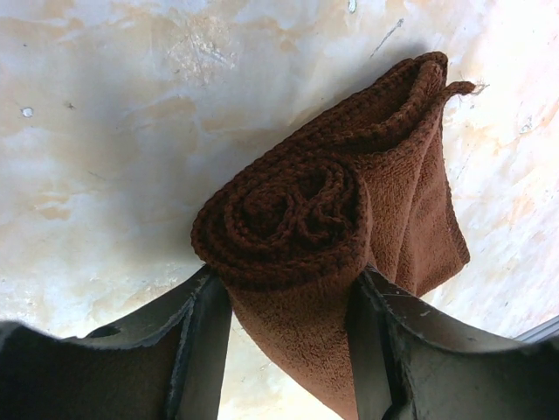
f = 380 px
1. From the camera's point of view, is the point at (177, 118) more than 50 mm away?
yep
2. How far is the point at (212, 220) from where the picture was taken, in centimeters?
roughly 12.8 cm
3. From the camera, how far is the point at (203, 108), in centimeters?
roughly 11.7 cm
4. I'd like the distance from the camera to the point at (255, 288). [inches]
roughly 4.5 in
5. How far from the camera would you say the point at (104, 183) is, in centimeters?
roughly 11.2 cm
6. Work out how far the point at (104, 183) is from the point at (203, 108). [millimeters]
roughly 37 mm
